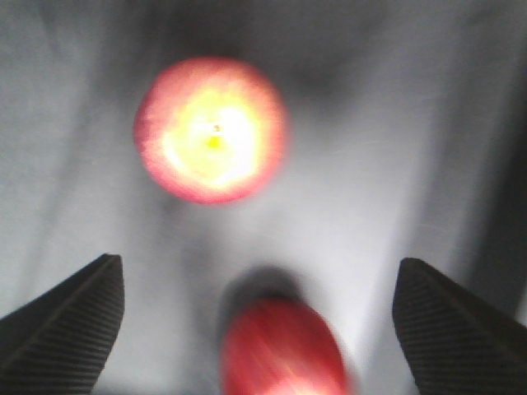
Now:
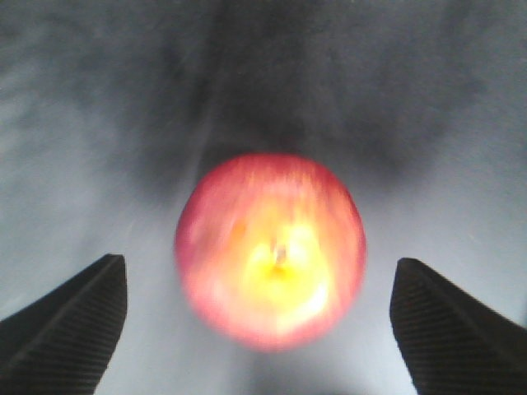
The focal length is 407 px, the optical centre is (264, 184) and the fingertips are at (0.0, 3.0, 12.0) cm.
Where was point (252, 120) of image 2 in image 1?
[198, 36]
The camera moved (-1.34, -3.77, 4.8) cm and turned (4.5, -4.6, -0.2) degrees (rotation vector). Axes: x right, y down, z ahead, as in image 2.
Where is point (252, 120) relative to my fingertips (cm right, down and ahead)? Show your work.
In image 1: (198, 36)
Lens distortion: small
With the camera's turn undone = (198, 36) rotated by (-4.5, 4.6, 0.2) degrees = (233, 72)
Disparity in y = 72 - 120 = -48 px
Pixels from centre = 72 - 184 = -112 px
Depth = (focal length * move down - pixels from centre * move ahead) / disparity = (407 * (-3.77) - (-112) * 4.8) / (-48) = (-1534.39 - (-537.6)) / (-48) = -996.79 / (-48) = 20.8 cm
Right of the camera = (x - centre x) * depth / focal length = (252 - 264) * 20.8 / 407 = -0.6 cm
Down from the camera = (y - centre y) * depth / focal length = (120 - 184) * 20.8 / 407 = -3.3 cm
Offset = (right, down, depth) - fingertips = (-0.6, -3.3, 20.8) - (0.0, 3.0, 12.0) = (-0.6, -6.3, 8.8) cm
Between the fingers? no
